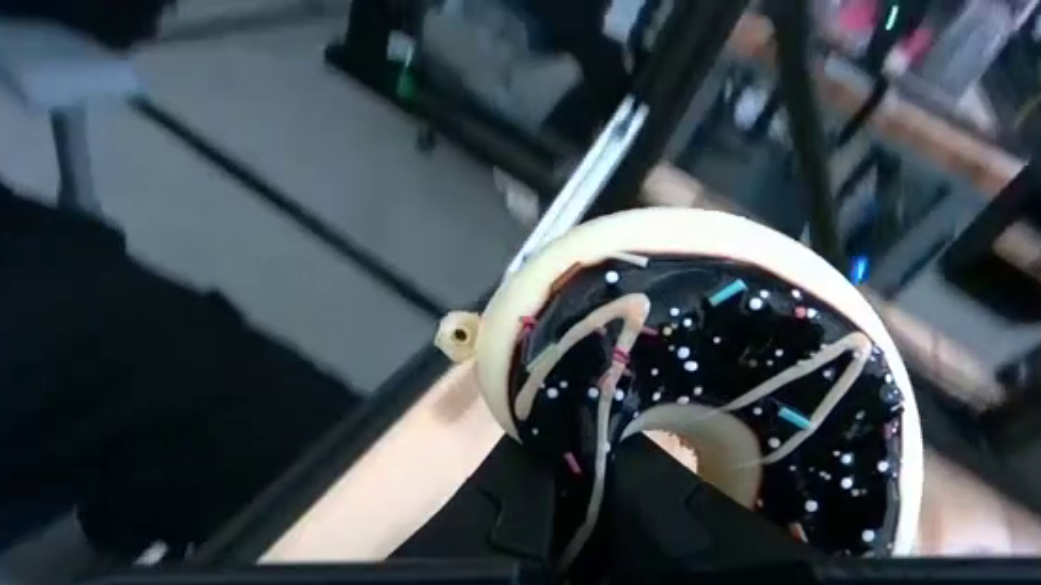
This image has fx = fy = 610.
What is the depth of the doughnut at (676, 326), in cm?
8.9
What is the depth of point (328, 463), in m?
0.28
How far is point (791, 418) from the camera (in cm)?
8.6
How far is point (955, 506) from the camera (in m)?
0.42
